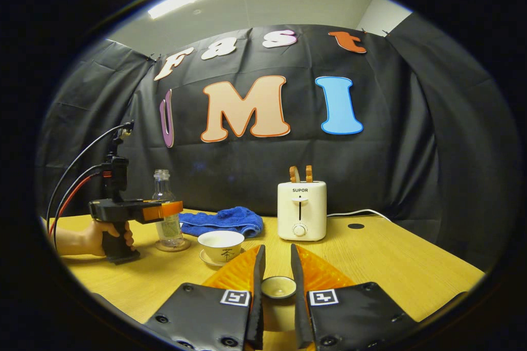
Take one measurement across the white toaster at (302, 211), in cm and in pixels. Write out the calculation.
Real span: about 12.3 cm
Edges: (277, 211), (326, 211)
Apparent span = 326 - 277 = 49 px
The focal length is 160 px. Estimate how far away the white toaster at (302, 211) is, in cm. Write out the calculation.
Depth = focal length * real span / apparent span = 160 * 12.3 / 49 = 40.2 cm
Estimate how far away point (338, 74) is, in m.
0.552
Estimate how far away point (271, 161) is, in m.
0.629
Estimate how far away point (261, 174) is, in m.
0.642
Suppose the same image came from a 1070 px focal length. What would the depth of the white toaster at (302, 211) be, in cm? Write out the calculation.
Depth = focal length * real span / apparent span = 1070 * 12.3 / 49 = 268.6 cm
